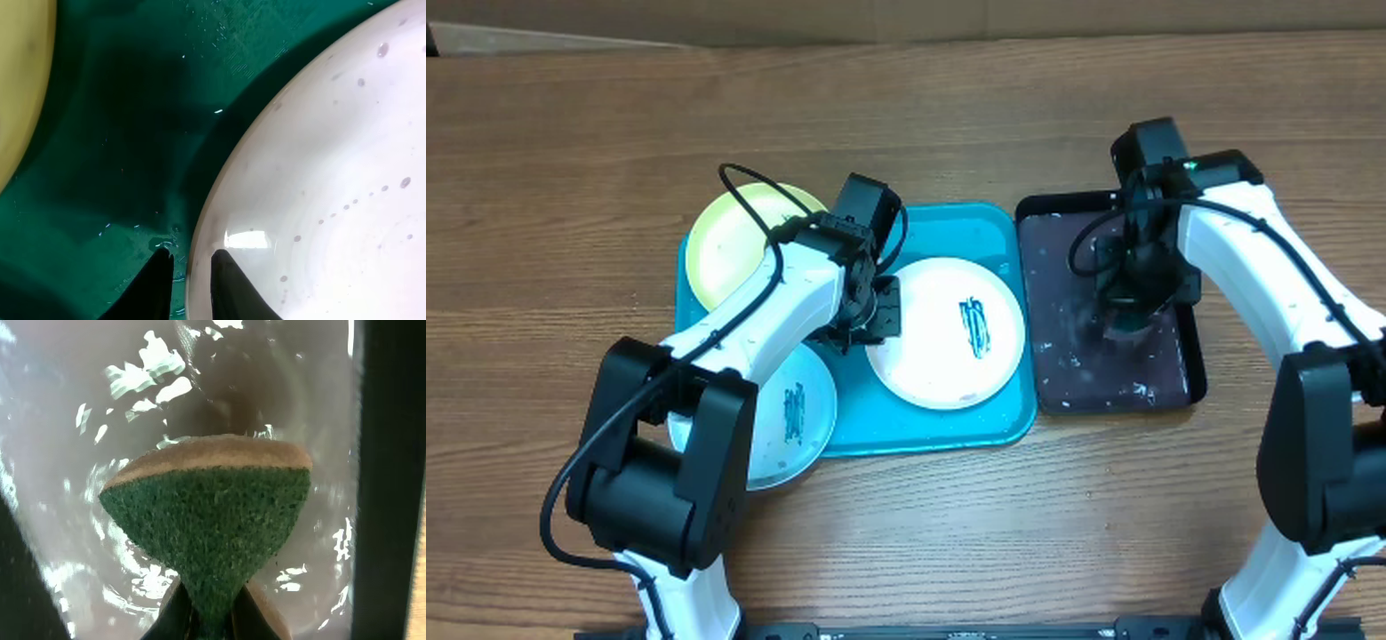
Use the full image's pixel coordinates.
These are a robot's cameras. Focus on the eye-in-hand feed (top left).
### Which horizontal and vertical shift centers the end effector on the white plate @ (351, 179)? Measure in inches.
right: 2 inches, then up: 1 inch

